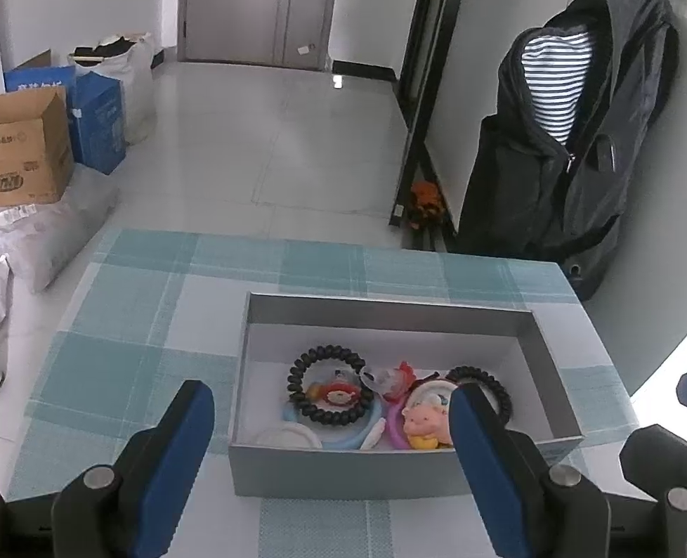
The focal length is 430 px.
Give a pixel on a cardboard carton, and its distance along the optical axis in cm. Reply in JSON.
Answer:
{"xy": [14, 160], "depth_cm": 71.7}

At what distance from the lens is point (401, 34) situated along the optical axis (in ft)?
6.763

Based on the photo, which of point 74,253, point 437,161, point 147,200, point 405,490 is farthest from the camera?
point 437,161

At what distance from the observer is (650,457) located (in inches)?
3.52

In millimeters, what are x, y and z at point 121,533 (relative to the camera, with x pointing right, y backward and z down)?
(-39, -59, 45)

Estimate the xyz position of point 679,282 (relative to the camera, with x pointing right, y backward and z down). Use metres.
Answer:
(0.360, -0.360, 0.003)

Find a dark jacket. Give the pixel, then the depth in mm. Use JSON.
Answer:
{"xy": [576, 133], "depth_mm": 404}

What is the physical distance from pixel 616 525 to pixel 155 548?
3.50 inches

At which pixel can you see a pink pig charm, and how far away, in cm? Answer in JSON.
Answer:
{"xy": [425, 424], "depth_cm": 22.6}

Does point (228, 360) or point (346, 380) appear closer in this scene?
point (346, 380)

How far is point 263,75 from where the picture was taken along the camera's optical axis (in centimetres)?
204.7

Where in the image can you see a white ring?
(286, 438)

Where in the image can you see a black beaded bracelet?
(331, 393)

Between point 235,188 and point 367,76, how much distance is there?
56.77 inches

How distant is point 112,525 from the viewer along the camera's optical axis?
61mm

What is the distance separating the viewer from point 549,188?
0.442 m

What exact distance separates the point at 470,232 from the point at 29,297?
2.907 feet

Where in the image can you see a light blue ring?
(351,432)

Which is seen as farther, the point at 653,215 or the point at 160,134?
the point at 160,134

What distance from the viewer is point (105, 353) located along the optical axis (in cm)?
25.5

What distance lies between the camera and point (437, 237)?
110.9 cm

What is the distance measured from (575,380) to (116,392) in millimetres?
332

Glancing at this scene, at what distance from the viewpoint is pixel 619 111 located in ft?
1.182
